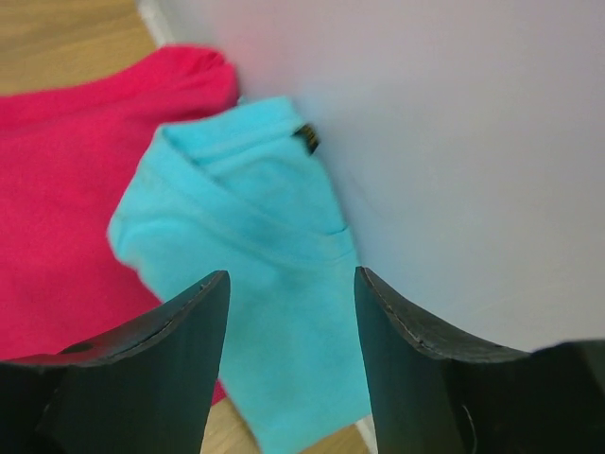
Check whether the distance from the camera to point (218,144) is below 0.5 m. yes
What depth would a depth sensor at the camera report for point (228,80)? A rough figure will do. Use a full sentence. Point (228,80) sits 0.26 m from the camera.
how about the turquoise-blue t-shirt at (250,237), is it farther than 0.4 m from the camera no
Would you say point (480,166) lies more than 0.2 m from where the camera is? no
